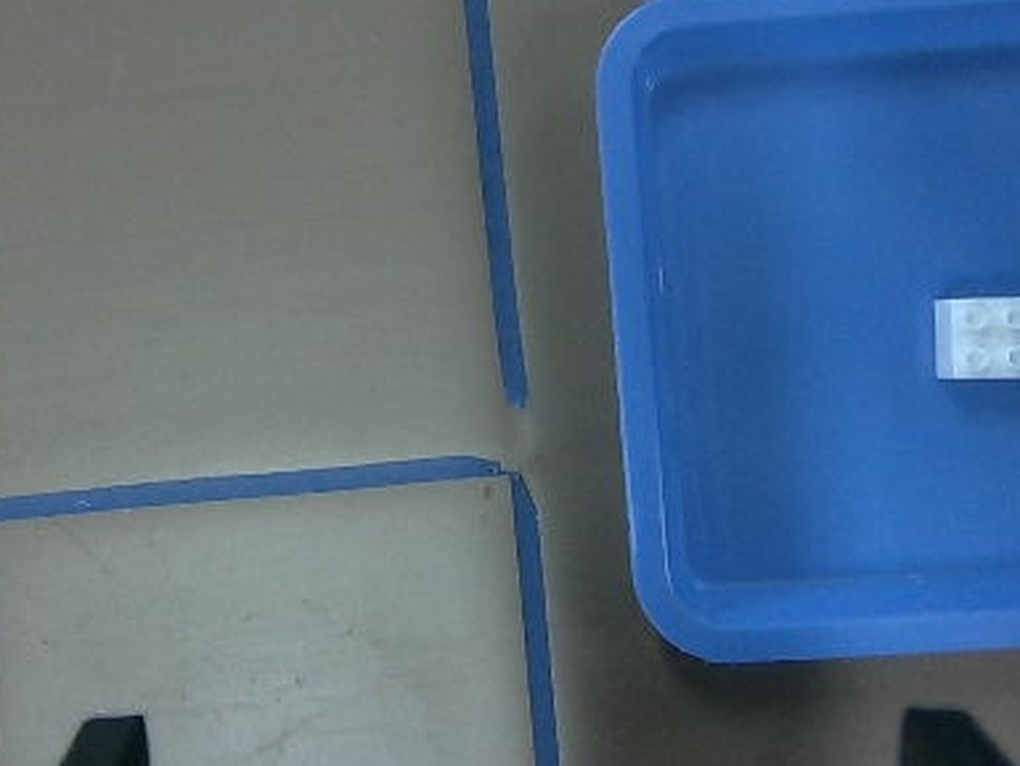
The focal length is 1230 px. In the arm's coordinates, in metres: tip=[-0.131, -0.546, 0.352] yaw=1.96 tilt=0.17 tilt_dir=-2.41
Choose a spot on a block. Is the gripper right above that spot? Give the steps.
Block: pixel (986, 335)
Going straight down, the gripper lands at: (517, 467)
Gap right in the image ≈ 0.187 m
Gap up in the image ≈ 0.054 m
Image right, in the arm's axes = (cos(yaw), sin(yaw)) = (cos(1.96), sin(1.96)) = (-0.379, 0.925)
Image up, in the arm's axes = (-sin(yaw), cos(yaw)) = (-0.925, -0.379)
Move = gap right × image right + gap up × image up = 0.187 × (-0.379, 0.925) + 0.054 × (-0.925, -0.379) = (-0.121, 0.153) m
New position = tip + move = (-0.131, -0.546) + (-0.121, 0.153) = (-0.252, -0.393) m
Length of the move = √((-0.121)² + 0.153²) = 0.195 m
Lined up (within 0.02 m)? 0.195 ≥ 0.02, so no
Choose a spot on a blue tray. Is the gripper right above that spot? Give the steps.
Blue tray: pixel (838, 155)
Going straight down, the gripper lands at: (517, 467)
Gap right in the image ≈ 0.137 m
Gap up in the image ≈ 0.130 m
Image right, in the arm's axes = (cos(yaw), sin(yaw)) = (cos(1.96), sin(1.96)) = (-0.379, 0.925)
Image up, in the arm's axes = (-sin(yaw), cos(yaw)) = (-0.925, -0.379)
Move = gap right × image right + gap up × image up = 0.137 × (-0.379, 0.925) + 0.130 × (-0.925, -0.379) = (-0.172, 0.077) m
New position = tip + move = (-0.131, -0.546) + (-0.172, 0.077) = (-0.303, -0.469) m
Length of the move = √((-0.172)² + 0.077²) = 0.188 m
Lined up (within 0.02 m)? 0.188 ≥ 0.02, so no
